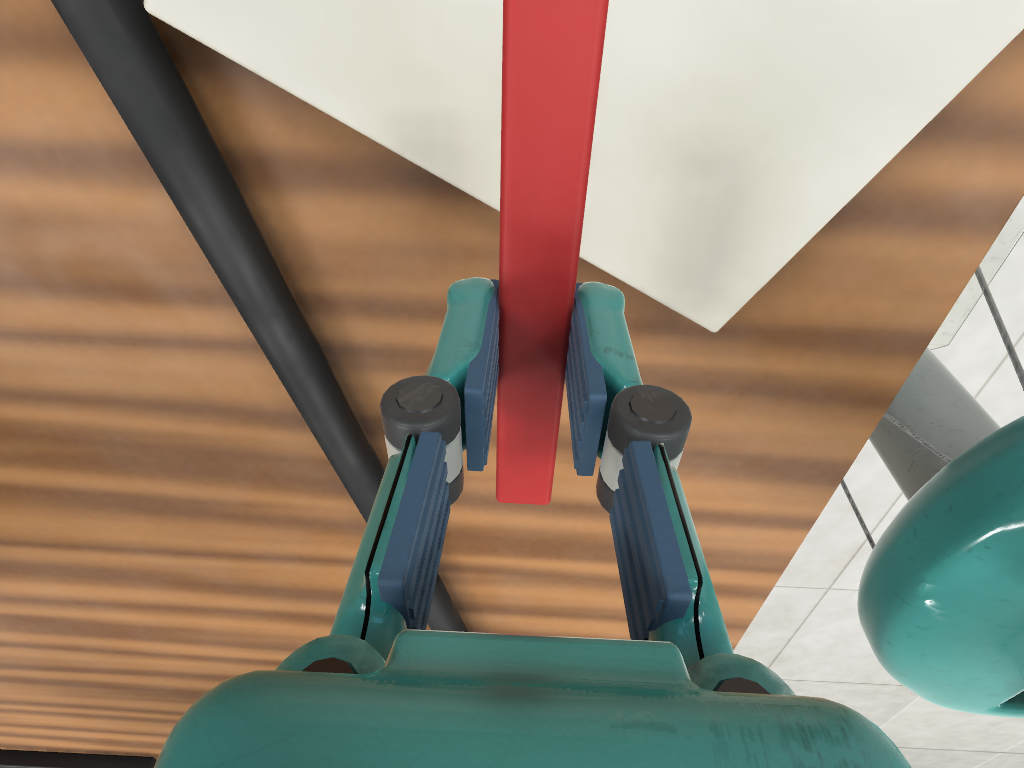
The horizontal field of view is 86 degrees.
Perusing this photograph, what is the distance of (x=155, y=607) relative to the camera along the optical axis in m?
0.444

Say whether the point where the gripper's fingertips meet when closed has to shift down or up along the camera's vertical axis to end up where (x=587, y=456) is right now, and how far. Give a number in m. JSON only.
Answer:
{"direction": "down", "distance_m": 0.023}

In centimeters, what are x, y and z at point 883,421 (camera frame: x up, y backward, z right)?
(-5.7, -84.3, 56.8)

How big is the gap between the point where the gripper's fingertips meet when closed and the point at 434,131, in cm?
9.0

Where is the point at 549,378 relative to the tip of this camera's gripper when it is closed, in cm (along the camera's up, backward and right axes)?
(-0.6, -0.9, 0.5)

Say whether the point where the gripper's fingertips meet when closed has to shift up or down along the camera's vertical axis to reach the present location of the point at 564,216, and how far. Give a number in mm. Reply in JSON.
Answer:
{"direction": "up", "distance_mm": 28}

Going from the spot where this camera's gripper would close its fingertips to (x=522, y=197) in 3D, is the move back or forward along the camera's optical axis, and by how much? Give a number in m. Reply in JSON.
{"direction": "back", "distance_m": 0.022}

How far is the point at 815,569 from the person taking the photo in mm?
1969

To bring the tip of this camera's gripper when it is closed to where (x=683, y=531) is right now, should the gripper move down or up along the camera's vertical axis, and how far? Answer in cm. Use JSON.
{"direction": "down", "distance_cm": 3.0}

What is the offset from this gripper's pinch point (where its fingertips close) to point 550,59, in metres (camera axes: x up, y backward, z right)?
(0.050, 0.038, 0.002)

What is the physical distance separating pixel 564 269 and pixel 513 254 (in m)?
0.012

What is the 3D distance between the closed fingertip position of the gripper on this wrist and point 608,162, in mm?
84

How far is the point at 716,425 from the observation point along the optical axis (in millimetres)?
292

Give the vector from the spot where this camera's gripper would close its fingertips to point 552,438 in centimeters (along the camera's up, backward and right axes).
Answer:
(-2.3, -2.3, 0.6)

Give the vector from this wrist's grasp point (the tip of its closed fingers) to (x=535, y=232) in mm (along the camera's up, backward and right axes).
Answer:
(25, 17, 0)

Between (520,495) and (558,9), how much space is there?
12.9 centimetres

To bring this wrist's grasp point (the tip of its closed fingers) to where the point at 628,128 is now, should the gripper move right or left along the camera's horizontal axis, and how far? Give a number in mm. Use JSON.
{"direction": "right", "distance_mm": 32}

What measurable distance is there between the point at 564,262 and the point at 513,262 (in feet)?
0.037

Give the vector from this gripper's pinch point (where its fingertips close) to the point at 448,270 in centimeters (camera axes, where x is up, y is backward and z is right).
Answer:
(4.1, -10.2, -3.3)

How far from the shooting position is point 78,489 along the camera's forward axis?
0.347 meters
